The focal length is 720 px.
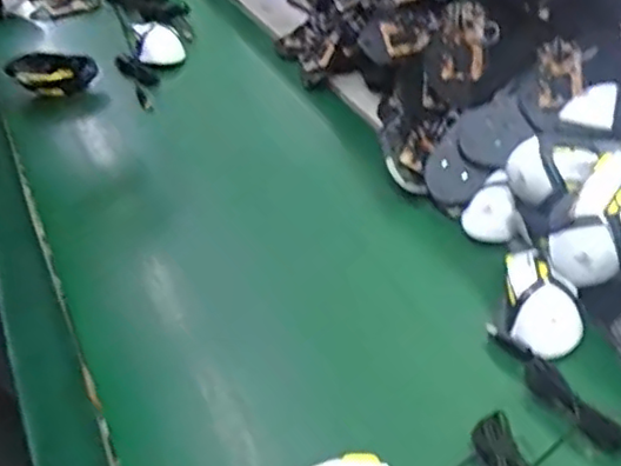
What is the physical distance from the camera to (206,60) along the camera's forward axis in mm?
1270

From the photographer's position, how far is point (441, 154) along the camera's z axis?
0.814 m

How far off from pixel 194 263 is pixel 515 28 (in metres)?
0.530

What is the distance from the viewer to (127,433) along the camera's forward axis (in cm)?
94.0

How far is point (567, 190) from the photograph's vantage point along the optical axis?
0.638 m

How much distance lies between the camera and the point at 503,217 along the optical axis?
28.47 inches

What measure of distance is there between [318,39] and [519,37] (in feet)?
1.293

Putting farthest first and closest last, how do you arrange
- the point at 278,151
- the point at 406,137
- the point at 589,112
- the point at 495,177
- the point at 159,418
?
the point at 278,151 > the point at 159,418 > the point at 406,137 > the point at 495,177 > the point at 589,112

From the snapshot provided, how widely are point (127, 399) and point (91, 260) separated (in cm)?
19.9

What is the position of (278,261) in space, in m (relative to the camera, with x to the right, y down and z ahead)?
(-0.039, 0.040, 1.024)

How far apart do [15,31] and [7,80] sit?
1.400 ft

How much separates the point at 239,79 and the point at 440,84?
0.429 metres

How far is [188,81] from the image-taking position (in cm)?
121.2

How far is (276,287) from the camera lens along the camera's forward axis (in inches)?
39.72

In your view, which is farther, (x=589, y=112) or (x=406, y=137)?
(x=406, y=137)

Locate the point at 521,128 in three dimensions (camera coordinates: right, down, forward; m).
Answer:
(0.231, -0.114, 0.765)

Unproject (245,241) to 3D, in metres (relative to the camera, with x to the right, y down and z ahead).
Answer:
(-0.084, 0.013, 1.046)

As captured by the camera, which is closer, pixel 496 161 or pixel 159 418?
pixel 496 161

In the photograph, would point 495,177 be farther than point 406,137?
No

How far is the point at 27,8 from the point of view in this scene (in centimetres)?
151.4

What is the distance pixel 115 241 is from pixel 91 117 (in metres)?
0.215

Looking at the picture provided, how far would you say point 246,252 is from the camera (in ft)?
3.408

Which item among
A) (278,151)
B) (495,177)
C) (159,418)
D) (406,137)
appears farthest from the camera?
(278,151)
